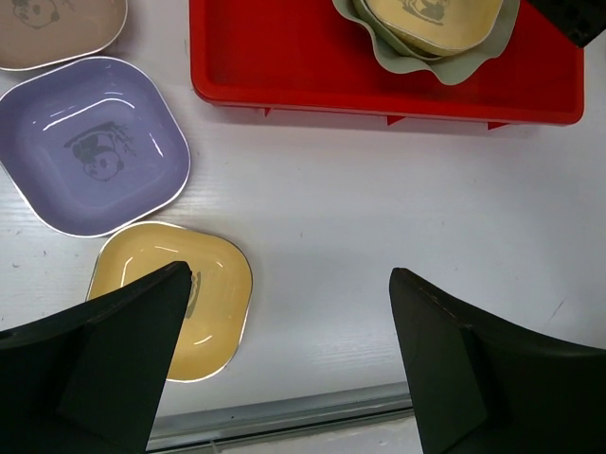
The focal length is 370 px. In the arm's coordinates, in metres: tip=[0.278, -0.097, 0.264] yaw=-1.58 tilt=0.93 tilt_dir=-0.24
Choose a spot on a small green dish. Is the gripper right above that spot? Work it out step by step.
Small green dish: at (451, 70)
Spot straight below the gripper: (229, 250)
Gap right in the image ≈ 0.229 m
Gap up in the image ≈ 0.194 m
Image right, in the arm's axes = (cos(yaw), sin(yaw)) = (cos(-1.58), sin(-1.58)) = (-0.009, -1.000)
Image up, in the arm's axes = (-sin(yaw), cos(yaw)) = (1.000, -0.009)
Move = gap right × image right + gap up × image up = 0.229 × (-0.009, -1.000) + 0.194 × (1.000, -0.009) = (0.192, -0.231) m
Goal = tip + move = (0.278, -0.097) + (0.192, -0.231) = (0.470, -0.328) m
Distance to move = √(0.192² + (-0.231)²) = 0.300 m
Lined up (within 0.02 m)? 0.300 ≥ 0.02, so no
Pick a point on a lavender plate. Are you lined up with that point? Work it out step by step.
Lavender plate: at (96, 151)
Spot straight below the gripper: (229, 250)
Gap right in the image ≈ -0.124 m
Gap up in the image ≈ 0.094 m
Image right, in the arm's axes = (cos(yaw), sin(yaw)) = (cos(-1.58), sin(-1.58)) = (-0.009, -1.000)
Image up, in the arm's axes = (-sin(yaw), cos(yaw)) = (1.000, -0.009)
Move = gap right × image right + gap up × image up = -0.124 × (-0.009, -1.000) + 0.094 × (1.000, -0.009) = (0.095, 0.123) m
Goal = tip + move = (0.278, -0.097) + (0.095, 0.123) = (0.373, 0.026) m
Distance to move = √(0.095² + 0.123²) = 0.155 m
Lined up (within 0.02 m)? 0.155 ≥ 0.02, so no
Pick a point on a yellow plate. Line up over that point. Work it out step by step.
Yellow plate: at (144, 246)
Spot straight below the gripper: (229, 250)
Gap right in the image ≈ -0.080 m
Gap up in the image ≈ 0.003 m
Image right, in the arm's axes = (cos(yaw), sin(yaw)) = (cos(-1.58), sin(-1.58)) = (-0.009, -1.000)
Image up, in the arm's axes = (-sin(yaw), cos(yaw)) = (1.000, -0.009)
Move = gap right × image right + gap up × image up = -0.080 × (-0.009, -1.000) + 0.003 × (1.000, -0.009) = (0.004, 0.080) m
Goal = tip + move = (0.278, -0.097) + (0.004, 0.080) = (0.282, -0.017) m
Distance to move = √(0.004² + 0.080²) = 0.080 m
Lined up to begin with (within 0.02 m)? 0.080 ≥ 0.02, so no
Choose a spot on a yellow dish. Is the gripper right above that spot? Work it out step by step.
Yellow dish: at (442, 27)
Spot straight below the gripper: (229, 250)
Gap right in the image ≈ 0.224 m
Gap up in the image ≈ 0.244 m
Image right, in the arm's axes = (cos(yaw), sin(yaw)) = (cos(-1.58), sin(-1.58)) = (-0.009, -1.000)
Image up, in the arm's axes = (-sin(yaw), cos(yaw)) = (1.000, -0.009)
Move = gap right × image right + gap up × image up = 0.224 × (-0.009, -1.000) + 0.244 × (1.000, -0.009) = (0.242, -0.226) m
Goal = tip + move = (0.278, -0.097) + (0.242, -0.226) = (0.520, -0.323) m
Distance to move = √(0.242² + (-0.226)²) = 0.331 m
Lined up (within 0.02 m)? 0.331 ≥ 0.02, so no
